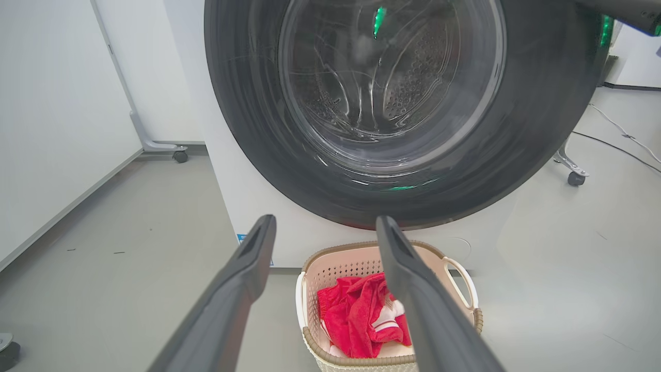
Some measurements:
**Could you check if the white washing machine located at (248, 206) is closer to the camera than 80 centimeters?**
Yep.

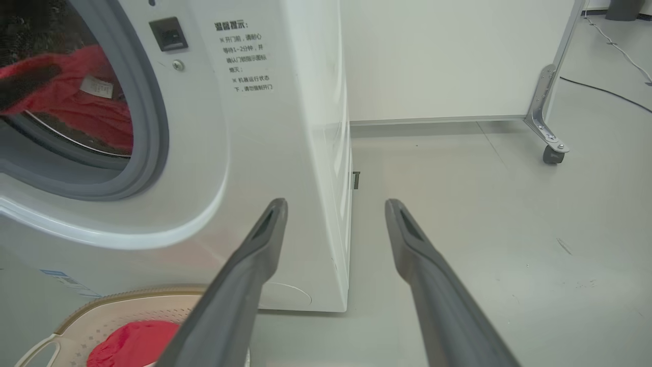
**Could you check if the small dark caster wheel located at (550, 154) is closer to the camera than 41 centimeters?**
Nope.

